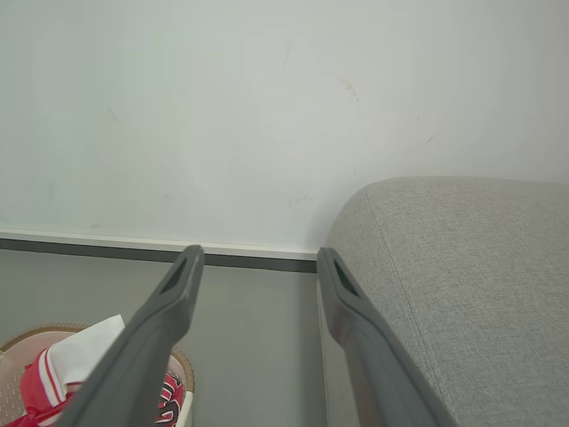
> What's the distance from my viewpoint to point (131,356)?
Somewhere near 60 millimetres.
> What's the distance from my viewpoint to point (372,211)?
Somewhere near 386 millimetres.
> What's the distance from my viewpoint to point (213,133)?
Somewhere near 550 millimetres.
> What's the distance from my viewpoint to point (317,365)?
Somewhere near 529 millimetres.
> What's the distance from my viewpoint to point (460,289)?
Somewhere near 248 millimetres.
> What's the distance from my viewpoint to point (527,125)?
Somewhere near 528 millimetres.
